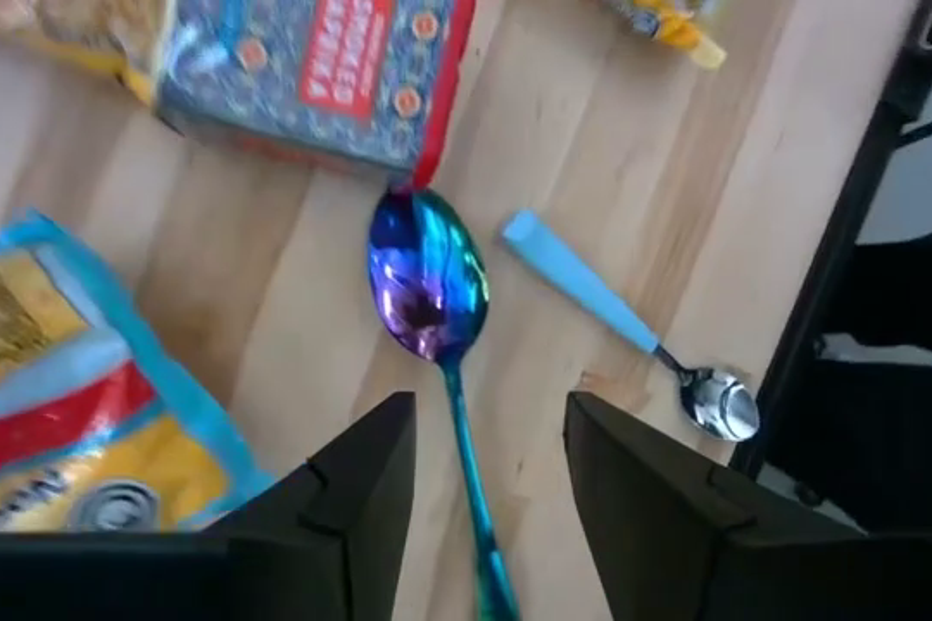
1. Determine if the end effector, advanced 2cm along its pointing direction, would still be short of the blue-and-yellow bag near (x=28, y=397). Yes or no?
Yes.
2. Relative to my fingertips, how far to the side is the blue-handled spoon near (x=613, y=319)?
6.0cm right.
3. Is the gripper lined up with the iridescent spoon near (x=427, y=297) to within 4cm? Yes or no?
Yes.
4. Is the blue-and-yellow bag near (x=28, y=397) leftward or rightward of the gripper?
Left.
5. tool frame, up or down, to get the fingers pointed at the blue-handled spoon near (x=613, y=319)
Down.
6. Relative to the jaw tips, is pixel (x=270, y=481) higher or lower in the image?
Lower.
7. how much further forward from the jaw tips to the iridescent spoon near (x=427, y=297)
8.9cm.
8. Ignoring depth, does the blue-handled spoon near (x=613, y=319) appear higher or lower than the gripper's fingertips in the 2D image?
Higher.
